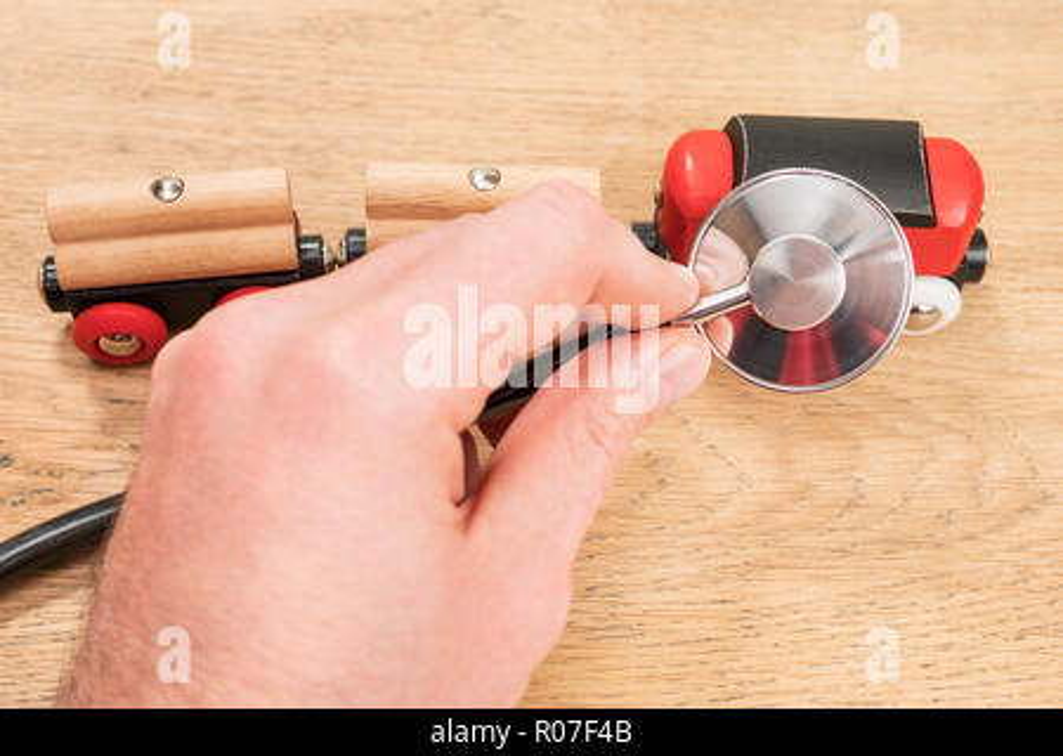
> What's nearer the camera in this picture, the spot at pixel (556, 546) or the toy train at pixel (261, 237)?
The spot at pixel (556, 546)
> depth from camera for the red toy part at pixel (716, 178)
12.4 inches
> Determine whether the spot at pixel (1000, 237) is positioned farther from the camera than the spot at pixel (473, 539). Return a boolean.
True
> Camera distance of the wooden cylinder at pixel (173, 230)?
12.3 inches
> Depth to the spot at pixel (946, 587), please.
12.3 inches
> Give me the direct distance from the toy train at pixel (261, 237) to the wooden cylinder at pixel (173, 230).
0.7 inches
